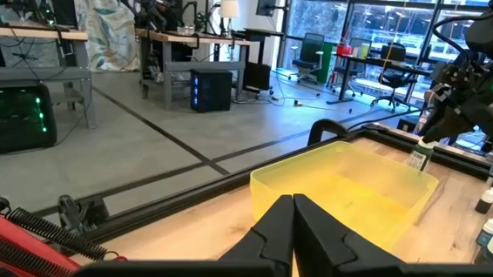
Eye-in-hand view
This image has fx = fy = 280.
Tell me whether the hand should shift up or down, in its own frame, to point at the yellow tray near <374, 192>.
Down.
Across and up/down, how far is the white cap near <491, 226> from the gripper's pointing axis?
Right: 31.0cm, down: 17.3cm.
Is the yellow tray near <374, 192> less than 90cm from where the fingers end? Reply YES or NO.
YES.
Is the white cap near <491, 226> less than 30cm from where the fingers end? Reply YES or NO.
NO.
